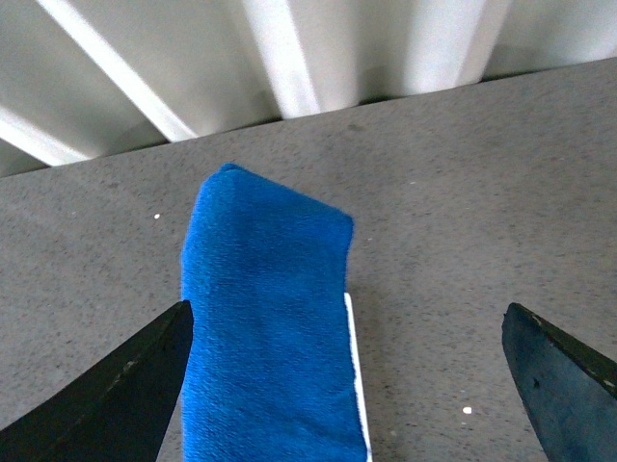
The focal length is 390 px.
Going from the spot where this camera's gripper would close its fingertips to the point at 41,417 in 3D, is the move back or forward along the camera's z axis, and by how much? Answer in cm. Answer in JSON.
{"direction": "back", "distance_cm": 4.0}

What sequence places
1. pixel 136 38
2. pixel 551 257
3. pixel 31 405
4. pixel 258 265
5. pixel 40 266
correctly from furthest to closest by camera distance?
pixel 40 266 > pixel 31 405 > pixel 551 257 > pixel 136 38 > pixel 258 265

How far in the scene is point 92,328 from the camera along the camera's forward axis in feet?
1.266

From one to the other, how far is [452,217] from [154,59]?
0.303 m

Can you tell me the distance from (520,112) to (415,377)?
28.6 centimetres

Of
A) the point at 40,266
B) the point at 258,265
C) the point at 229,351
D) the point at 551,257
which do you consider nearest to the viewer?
the point at 229,351

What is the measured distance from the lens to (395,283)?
0.352 m

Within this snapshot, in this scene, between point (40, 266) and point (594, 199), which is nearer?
point (594, 199)

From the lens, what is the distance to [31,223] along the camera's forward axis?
44.4cm

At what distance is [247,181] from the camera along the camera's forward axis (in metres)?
0.249

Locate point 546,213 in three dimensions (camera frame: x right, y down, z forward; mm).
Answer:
(220, -22, 352)

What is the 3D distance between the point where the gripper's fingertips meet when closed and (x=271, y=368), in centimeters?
12.1

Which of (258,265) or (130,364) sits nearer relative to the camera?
(130,364)

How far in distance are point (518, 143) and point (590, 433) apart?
0.368m

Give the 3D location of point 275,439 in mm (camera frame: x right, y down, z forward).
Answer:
(-17, 105, 197)

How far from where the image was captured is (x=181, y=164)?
437 mm

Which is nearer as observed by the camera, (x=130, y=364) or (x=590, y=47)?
(x=130, y=364)

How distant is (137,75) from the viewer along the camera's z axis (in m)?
0.330

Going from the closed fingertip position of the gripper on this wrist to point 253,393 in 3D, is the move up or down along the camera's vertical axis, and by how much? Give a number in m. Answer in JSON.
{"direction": "down", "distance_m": 0.061}

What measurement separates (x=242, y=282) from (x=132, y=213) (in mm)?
266

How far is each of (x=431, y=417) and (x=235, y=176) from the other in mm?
245

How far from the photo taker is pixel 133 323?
380 mm

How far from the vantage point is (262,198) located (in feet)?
0.810

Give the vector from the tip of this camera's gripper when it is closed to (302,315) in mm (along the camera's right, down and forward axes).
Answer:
(-12, 24, 122)

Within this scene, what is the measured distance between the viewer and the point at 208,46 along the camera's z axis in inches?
14.05

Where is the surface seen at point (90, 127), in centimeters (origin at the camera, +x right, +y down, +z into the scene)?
(-25.0, -12.5, 43.7)

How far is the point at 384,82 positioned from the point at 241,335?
1.066 ft
